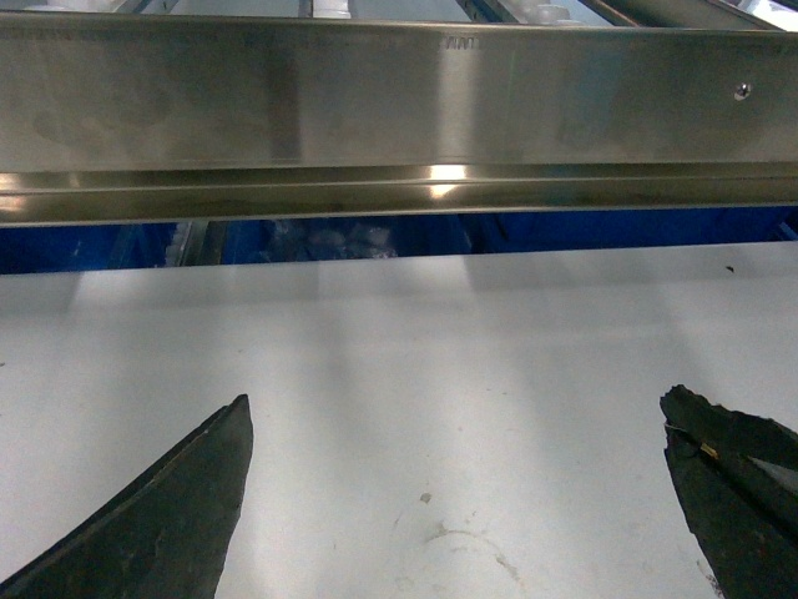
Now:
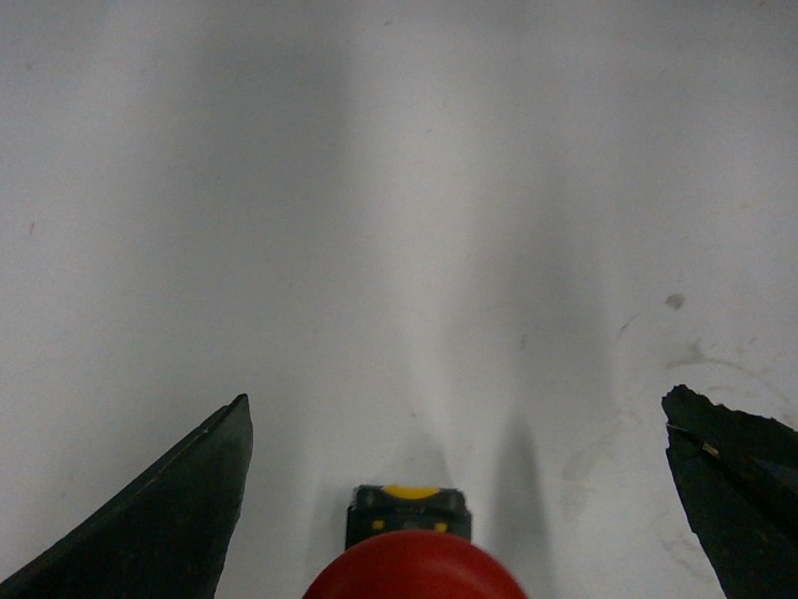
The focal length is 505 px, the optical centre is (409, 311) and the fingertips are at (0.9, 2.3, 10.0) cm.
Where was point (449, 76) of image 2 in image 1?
[280, 378]
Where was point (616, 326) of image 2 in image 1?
[391, 522]
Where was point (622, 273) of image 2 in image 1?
[392, 486]
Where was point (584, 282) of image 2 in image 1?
[369, 497]
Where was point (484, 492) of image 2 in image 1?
out of view
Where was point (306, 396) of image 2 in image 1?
out of view
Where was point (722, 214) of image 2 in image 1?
[447, 436]
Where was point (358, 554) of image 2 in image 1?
out of view
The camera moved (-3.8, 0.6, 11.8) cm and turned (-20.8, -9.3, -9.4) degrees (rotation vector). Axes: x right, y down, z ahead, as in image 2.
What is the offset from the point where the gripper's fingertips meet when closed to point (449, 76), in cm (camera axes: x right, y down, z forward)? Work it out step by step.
Same point in image 1: (280, 378)
Lens distortion: small
Without the rotation = (280, 378) rotated by (20.8, 9.3, 9.4) degrees = (369, 178)
Disparity in y = 178 - 76 = 102 px
Pixels from centre = 178 - 311 = -133 px
Depth = (focal length * move down - pixels from centre * move ahead) / disparity = (505 * 0.6 - (-133) * 11.8) / 102 = (303 - (-1569.4)) / 102 = 1872.4 / 102 = 18.4 cm
Right of the camera = (x - centre x) * depth / focal length = (449 - 409) * 18.4 / 505 = 1.5 cm
Down from the camera = (y - centre y) * depth / focal length = (76 - 311) * 18.4 / 505 = -8.6 cm
Offset = (right, down, depth) - fingertips = (1.5, -8.6, 18.4) - (0.9, 2.3, 10.0) = (0.6, -10.9, 8.4) cm
Would closing now pinch that exact spot? no
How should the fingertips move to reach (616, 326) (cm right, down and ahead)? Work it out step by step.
Same point in image 1: (391, 522)
Lens distortion: small
Without the rotation = (391, 522) rotated by (20.8, 9.3, 9.4) degrees = (455, 330)
Disparity in x = 455 - 616 = -161 px
Pixels from centre = 455 - 409 = 46 px
Depth = (focal length * move right - pixels from centre * move ahead) / disparity = (505 * (-3.8) - 46 * 11.8) / (-161) = (-1919 - 542.8) / (-161) = -2461.8 / (-161) = 15.3 cm
Right of the camera = (x - centre x) * depth / focal length = (616 - 409) * 15.3 / 505 = 6.3 cm
Down from the camera = (y - centre y) * depth / focal length = (326 - 311) * 15.3 / 505 = 0.5 cm
Offset = (right, down, depth) - fingertips = (6.3, 0.5, 15.3) - (0.9, 2.3, 10.0) = (5.4, -1.8, 5.3) cm
Would closing now pinch that exact spot? no
